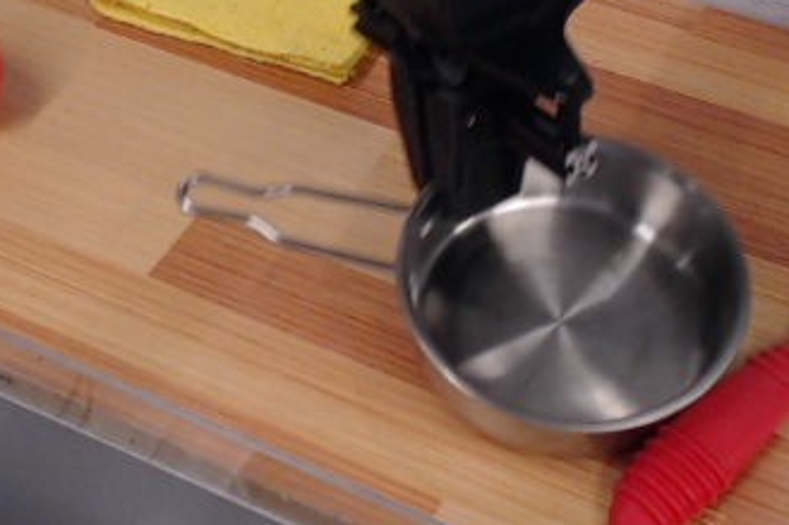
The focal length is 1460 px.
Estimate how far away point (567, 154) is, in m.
0.380
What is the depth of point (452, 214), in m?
0.429
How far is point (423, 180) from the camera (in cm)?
43.5
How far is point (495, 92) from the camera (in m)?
0.397
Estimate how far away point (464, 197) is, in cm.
41.7
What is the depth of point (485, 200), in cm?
43.0
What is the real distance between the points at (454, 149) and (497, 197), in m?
0.032
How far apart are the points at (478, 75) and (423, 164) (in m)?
0.046
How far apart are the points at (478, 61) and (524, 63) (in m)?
0.025
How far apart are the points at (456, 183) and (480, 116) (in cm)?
2.6
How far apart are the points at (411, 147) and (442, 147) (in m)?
0.021
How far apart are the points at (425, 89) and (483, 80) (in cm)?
2.8
